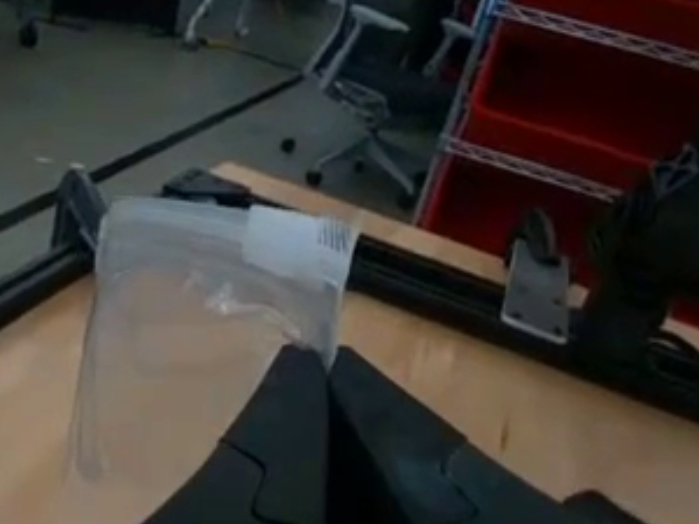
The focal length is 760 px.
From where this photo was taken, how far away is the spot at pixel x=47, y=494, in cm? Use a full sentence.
The spot at pixel x=47, y=494 lies at roughly 33.5 centimeters from the camera.
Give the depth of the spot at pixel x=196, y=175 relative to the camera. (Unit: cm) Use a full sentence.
The camera is separated from the spot at pixel x=196, y=175 by 67.5 centimeters.
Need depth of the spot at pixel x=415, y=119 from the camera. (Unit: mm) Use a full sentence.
Seen from the camera, the spot at pixel x=415, y=119 lies at a depth of 2966 millimeters.
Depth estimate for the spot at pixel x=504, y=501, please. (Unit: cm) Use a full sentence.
The spot at pixel x=504, y=501 has a depth from the camera of 6.5 centimeters.
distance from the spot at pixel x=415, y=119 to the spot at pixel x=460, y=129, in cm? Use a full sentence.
The segment joining the spot at pixel x=415, y=119 and the spot at pixel x=460, y=129 has a length of 110.5 centimeters.
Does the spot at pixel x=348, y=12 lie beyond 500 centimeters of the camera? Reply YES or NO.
NO
